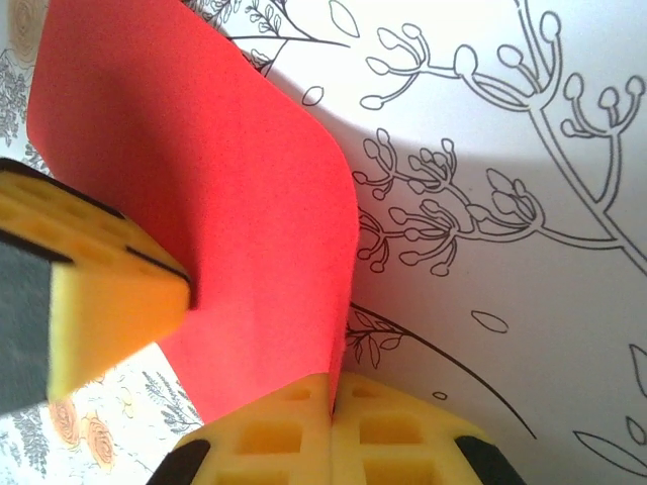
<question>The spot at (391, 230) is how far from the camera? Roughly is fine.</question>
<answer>roughly 84 mm</answer>
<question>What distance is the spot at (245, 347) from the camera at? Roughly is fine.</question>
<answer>roughly 111 mm</answer>
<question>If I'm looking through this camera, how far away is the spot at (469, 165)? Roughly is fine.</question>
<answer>roughly 73 mm</answer>
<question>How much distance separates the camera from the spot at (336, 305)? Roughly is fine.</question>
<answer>roughly 92 mm</answer>
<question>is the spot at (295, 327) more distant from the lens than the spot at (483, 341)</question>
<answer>yes</answer>
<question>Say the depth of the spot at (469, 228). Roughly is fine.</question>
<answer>roughly 74 mm</answer>
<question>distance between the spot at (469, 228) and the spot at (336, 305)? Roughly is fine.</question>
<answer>roughly 35 mm</answer>
